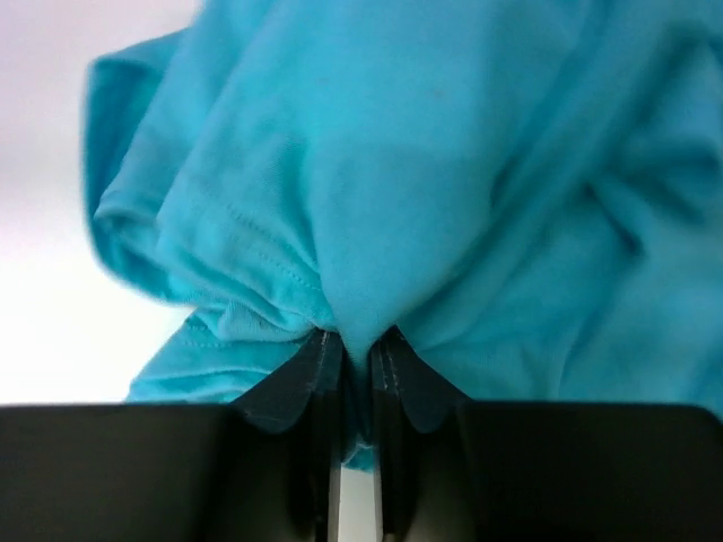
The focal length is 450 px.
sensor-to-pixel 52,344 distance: 15.8 cm
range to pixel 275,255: 13.1 cm
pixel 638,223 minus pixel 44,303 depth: -2.8 cm
